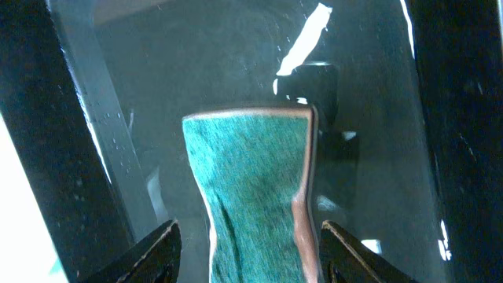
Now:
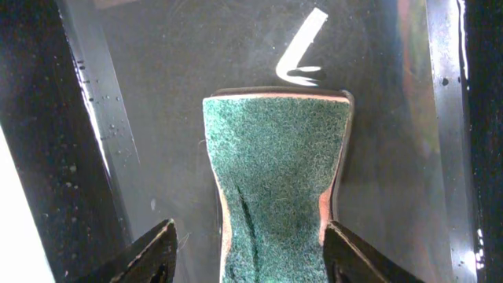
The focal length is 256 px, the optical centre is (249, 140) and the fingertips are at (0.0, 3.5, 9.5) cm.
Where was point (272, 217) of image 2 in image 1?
[246, 221]
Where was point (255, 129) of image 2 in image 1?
[227, 145]
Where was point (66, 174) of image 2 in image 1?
[73, 189]
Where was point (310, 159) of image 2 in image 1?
[277, 170]
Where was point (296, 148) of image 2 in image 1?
[263, 160]
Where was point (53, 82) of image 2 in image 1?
[59, 109]
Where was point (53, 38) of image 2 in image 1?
[55, 69]
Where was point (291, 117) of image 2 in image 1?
[257, 133]
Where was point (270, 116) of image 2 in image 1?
[239, 133]
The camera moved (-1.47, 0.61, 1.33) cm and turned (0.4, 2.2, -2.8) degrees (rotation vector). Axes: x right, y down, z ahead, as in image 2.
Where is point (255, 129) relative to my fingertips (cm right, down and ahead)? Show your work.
In image 1: (227, 145)
Lens distortion: small
Corrected for the turn = (227, 145) rotated by (-0.4, -2.2, 2.8) degrees = (217, 145)
Parallax in x = 217 − 255 = -38 px
Pixels from centre = 217 − 249 = -32 px
Depth = (focal length × move right − pixels from centre × move ahead) / parallax = (256 × (-1.47) − (-32) × 1.33) / (-38) = (-376.32 − (-42.56)) / (-38) = -333.76 / (-38) = 8.8 cm
Right of the camera = (x − centre x) × depth / focal length = (255 − 249) × 8.8 / 256 = 0.2 cm
Down from the camera = (y − centre y) × depth / focal length = (129 − 140) × 8.8 / 256 = -0.4 cm
From the fingertips = (right, down, depth) − fingertips = (0.2, -0.4, 8.8) − (0.0, 3.5, 9.5) = (0.2, -3.9, -0.7) cm
Is that point where the fingertips would close? no
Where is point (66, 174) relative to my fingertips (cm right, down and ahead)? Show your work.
In image 1: (73, 189)
Lens distortion: small
Corrected for the turn = (73, 189) rotated by (-0.4, -2.2, 2.8) degrees = (56, 183)
Parallax in x = 56 − 66 = -10 px
Pixels from centre = 56 − 249 = -193 px
Depth = (focal length × move right − pixels from centre × move ahead) / parallax = (256 × (-1.47) − (-193) × 1.33) / (-10) = (-376.32 − (-256.69)) / (-10) = -119.63 / (-10) = 12.0 cm
Right of the camera = (x − centre x) × depth / focal length = (66 − 249) × 12.0 / 256 = -8.6 cm
Down from the camera = (y − centre y) × depth / focal length = (174 − 140) × 12.0 / 256 = 1.6 cm
From the fingertips = (right, down, depth) − fingertips = (-8.6, 1.6, 12.0) − (0.0, 3.5, 9.5) = (-8.6, -1.9, 2.5) cm
Is that point where the fingertips would close? no
